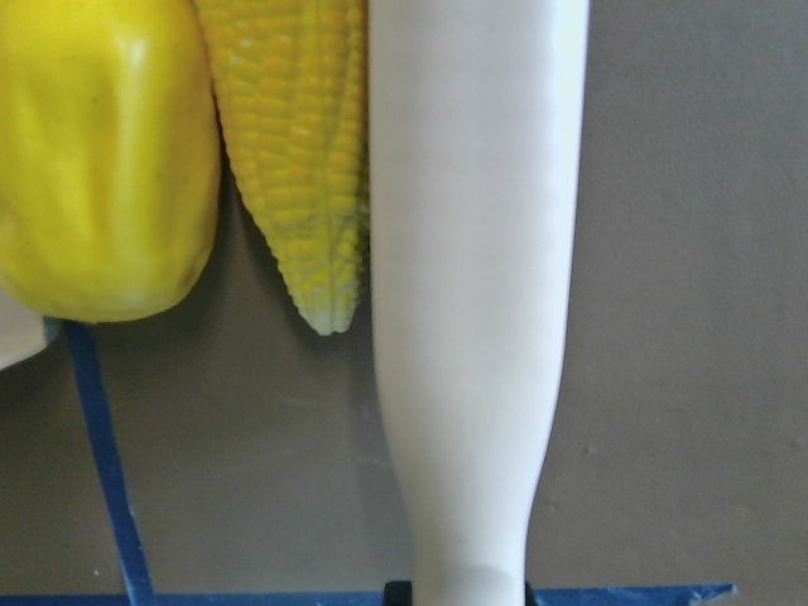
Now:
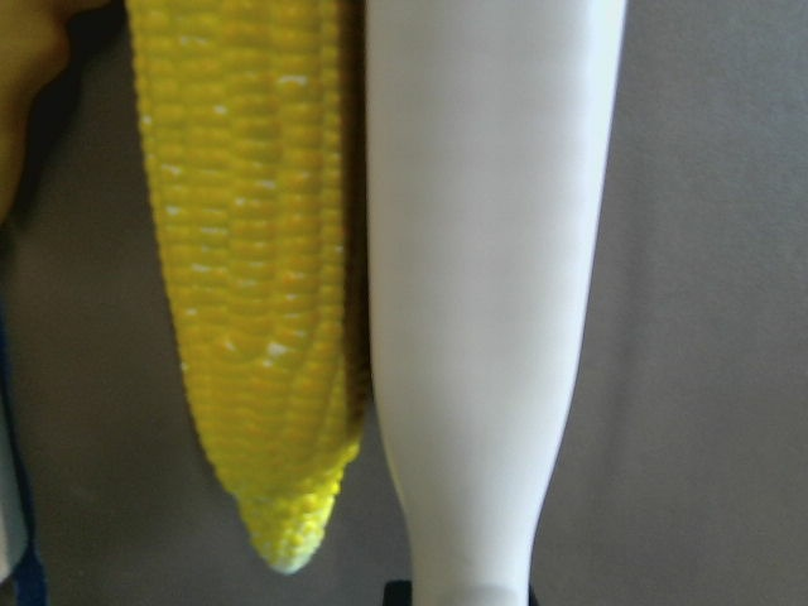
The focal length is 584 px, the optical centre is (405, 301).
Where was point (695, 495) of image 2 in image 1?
[737, 235]
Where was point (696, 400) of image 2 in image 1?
[728, 124]
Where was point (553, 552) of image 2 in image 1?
[588, 308]
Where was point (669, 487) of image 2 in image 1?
[708, 228]
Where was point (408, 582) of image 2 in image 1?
on the gripper
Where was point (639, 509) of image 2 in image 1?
[676, 255]
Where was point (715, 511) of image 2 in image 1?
[762, 254]
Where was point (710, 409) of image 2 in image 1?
[745, 134]
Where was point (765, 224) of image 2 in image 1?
out of view
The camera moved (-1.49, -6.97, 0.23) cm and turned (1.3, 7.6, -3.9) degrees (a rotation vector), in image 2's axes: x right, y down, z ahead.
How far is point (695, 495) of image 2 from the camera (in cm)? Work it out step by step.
In image 1: (737, 235)
Lens distortion: small
With the camera's turn undone = (737, 235) rotated by (-1.3, -7.6, 3.9) degrees = (644, 271)
Parallax in y = 271 − 495 = -224 px
Pixels from centre = 271 − 301 = -30 px
Depth = (focal length × move down − pixels from centre × move ahead) / parallax = (584 × (-6.97) − (-30) × 0.23) / (-224) = (-4070.48 − (-6.9)) / (-224) = -4063.58 / (-224) = 18.1 cm
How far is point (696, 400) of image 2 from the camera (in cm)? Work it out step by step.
In image 1: (728, 124)
Lens distortion: small
With the camera's turn undone = (728, 124) rotated by (-1.3, -7.6, 3.9) degrees = (642, 167)
Parallax in y = 167 − 400 = -233 px
Pixels from centre = 167 − 301 = -134 px
Depth = (focal length × move down − pixels from centre × move ahead) / parallax = (584 × (-6.97) − (-134) × 0.23) / (-233) = (-4070.48 − (-30.82)) / (-233) = -4039.66 / (-233) = 17.3 cm
